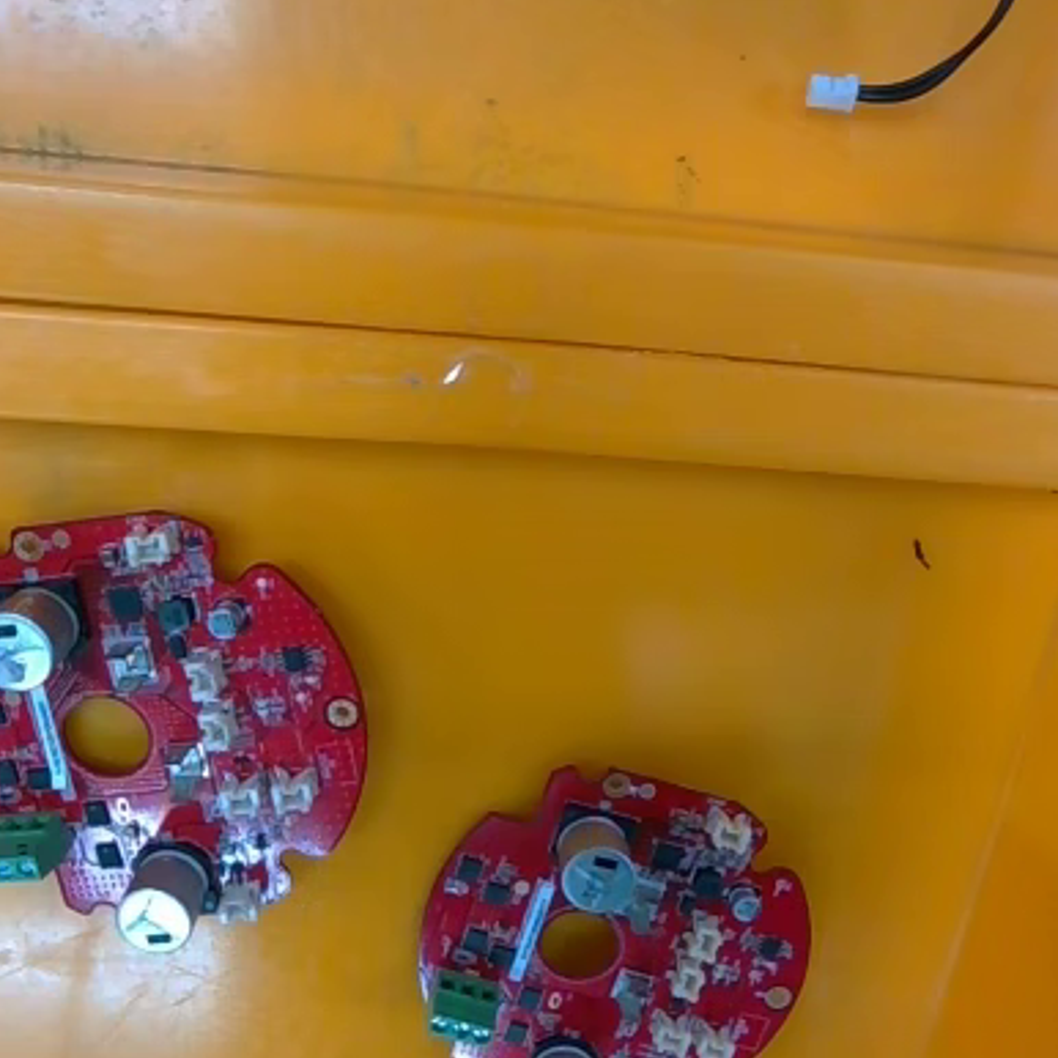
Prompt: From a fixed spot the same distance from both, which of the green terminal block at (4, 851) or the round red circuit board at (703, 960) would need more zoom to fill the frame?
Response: the green terminal block

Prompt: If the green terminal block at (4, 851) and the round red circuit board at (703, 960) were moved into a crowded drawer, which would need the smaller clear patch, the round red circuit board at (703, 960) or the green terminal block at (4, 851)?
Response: the green terminal block

